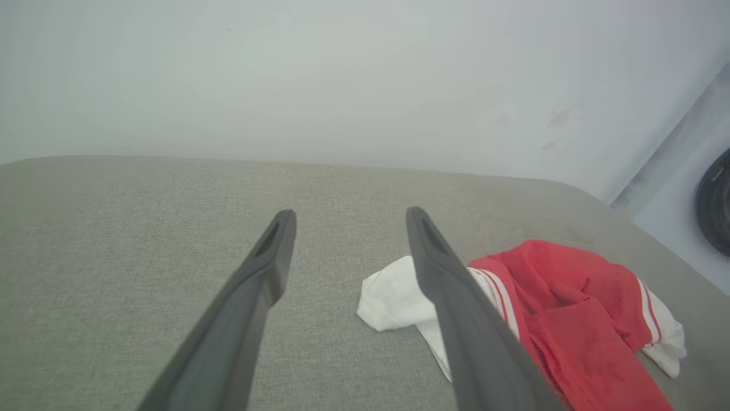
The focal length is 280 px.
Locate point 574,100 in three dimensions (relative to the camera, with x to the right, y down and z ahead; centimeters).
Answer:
(57.2, -26.7, 73.9)

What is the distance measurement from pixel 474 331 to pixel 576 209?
60.6 centimetres

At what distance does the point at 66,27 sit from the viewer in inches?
16.08

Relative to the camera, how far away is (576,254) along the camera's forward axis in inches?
11.63

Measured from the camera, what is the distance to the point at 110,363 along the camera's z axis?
0.18 m

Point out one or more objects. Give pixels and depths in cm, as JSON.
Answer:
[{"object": "pale wall", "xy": [342, 75], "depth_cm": 55.5}]

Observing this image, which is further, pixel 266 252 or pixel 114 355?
pixel 114 355

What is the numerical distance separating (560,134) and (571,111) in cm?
6.7

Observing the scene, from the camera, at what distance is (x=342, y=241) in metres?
0.31

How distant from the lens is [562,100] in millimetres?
728

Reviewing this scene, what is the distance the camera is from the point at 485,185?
0.52m

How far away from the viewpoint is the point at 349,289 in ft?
0.86

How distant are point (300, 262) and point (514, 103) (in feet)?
2.23

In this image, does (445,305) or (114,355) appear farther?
(114,355)

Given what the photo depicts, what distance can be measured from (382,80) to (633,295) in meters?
0.52

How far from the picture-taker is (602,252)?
0.41 m

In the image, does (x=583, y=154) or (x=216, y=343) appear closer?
(x=216, y=343)

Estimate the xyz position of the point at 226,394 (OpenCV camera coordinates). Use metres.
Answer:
(-0.027, 0.039, 0.054)
